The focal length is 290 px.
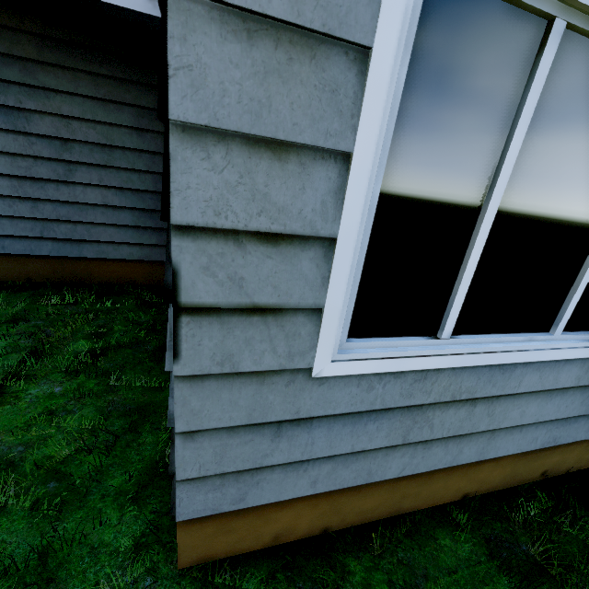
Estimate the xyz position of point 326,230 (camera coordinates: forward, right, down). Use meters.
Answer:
(0.93, 0.10, -0.20)

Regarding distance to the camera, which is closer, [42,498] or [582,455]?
[42,498]

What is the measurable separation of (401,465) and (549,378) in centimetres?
96

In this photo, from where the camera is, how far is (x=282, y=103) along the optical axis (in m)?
0.77

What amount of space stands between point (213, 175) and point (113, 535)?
6.30 feet

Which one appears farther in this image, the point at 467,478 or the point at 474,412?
the point at 467,478

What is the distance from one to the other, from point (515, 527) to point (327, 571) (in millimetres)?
1276

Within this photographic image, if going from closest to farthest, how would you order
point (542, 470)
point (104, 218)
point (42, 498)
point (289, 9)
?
point (289, 9)
point (42, 498)
point (542, 470)
point (104, 218)

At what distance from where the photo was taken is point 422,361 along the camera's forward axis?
50.6 inches

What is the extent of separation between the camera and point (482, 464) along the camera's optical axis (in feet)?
6.05

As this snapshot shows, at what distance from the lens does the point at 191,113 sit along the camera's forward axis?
717 mm

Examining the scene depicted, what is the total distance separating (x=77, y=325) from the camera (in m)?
3.33

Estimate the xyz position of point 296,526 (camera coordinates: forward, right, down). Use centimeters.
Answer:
(155, 1, 122)

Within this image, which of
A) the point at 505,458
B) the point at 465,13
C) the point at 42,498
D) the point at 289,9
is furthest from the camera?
the point at 505,458

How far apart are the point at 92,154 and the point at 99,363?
2.69 metres

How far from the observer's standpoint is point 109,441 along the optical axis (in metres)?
1.98

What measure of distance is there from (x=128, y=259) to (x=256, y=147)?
4.25 meters

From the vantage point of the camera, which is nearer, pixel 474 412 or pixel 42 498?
pixel 474 412

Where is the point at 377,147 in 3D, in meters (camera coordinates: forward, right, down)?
(0.89, 0.25, -0.44)

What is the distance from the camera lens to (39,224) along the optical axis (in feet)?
12.7

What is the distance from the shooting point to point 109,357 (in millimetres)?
2875

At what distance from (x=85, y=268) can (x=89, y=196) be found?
1.02 meters

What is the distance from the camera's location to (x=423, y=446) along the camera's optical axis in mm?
1564
